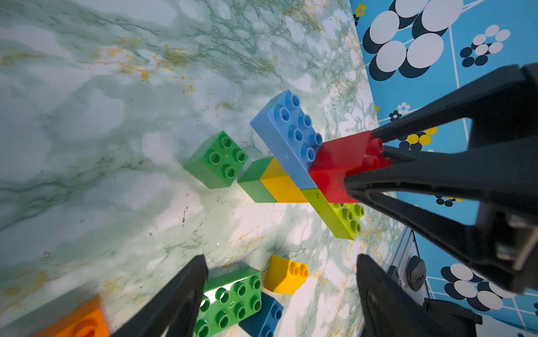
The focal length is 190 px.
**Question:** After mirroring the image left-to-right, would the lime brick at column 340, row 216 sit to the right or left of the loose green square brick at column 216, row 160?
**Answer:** left

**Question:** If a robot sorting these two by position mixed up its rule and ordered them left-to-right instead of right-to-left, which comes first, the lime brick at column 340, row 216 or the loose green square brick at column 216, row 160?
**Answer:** the loose green square brick

